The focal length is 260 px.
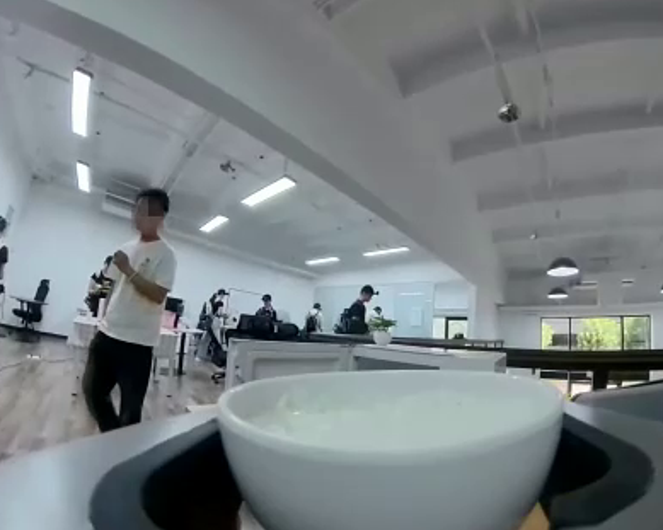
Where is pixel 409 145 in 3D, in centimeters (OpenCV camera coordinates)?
(83.0, -135.3, 264.9)

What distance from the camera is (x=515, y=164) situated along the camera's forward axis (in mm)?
3128

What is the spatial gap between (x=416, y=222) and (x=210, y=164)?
3465 mm

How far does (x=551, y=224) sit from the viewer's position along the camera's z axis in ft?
12.620

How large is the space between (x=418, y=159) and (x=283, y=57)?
1835 mm

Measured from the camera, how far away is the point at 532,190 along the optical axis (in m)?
3.448

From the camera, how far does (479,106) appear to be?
2490 mm

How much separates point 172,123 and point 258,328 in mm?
3073

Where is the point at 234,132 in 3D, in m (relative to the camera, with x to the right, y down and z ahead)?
(-1.384, -1.828, 3.382)

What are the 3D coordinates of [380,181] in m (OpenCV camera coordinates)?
(0.430, -0.766, 2.253)

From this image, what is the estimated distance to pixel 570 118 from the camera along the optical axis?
2.157 m

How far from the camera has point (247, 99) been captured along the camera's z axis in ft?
4.544

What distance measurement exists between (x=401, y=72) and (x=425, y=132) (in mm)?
807

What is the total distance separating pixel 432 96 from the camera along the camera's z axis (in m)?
2.531

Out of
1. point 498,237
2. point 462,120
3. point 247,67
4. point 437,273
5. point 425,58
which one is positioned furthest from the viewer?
point 437,273

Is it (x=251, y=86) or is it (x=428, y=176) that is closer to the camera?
(x=251, y=86)

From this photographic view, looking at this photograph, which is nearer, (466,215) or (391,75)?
(391,75)

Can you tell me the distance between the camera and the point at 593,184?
9.080 ft

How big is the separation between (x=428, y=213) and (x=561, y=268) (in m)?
2.414

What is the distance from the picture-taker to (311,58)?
5.593ft

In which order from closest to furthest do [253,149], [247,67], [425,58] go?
[247,67] → [425,58] → [253,149]

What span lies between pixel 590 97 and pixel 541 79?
72.0 cm
